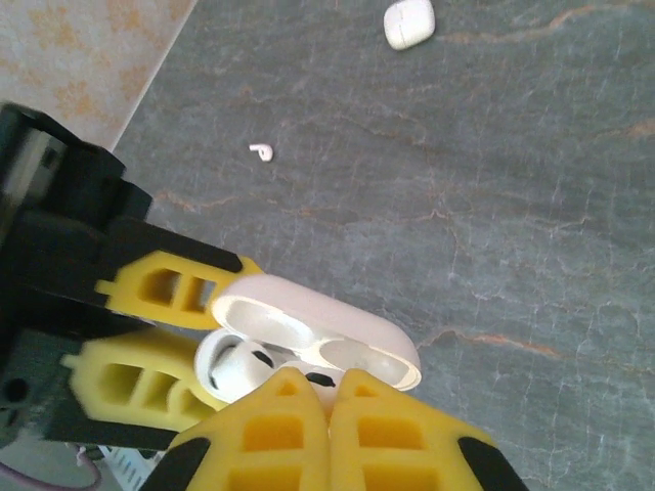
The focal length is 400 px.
pixel (372, 389) depth value (centimetres) ... 8.1
greater camera distance (pixel (186, 444), pixel (269, 251)) ... pixel (269, 251)
estimated depth of pixel (163, 445) (centimetres) ... 11.3
3D distance between pixel (533, 338) and pixel (619, 248) (centimetres) ... 8.3
pixel (619, 248) depth (from camera) (centimetres) ... 26.6
measured depth of pixel (533, 338) (centimetres) ... 27.7
pixel (372, 389) to pixel (581, 348) straight line (centimetres) ... 24.4
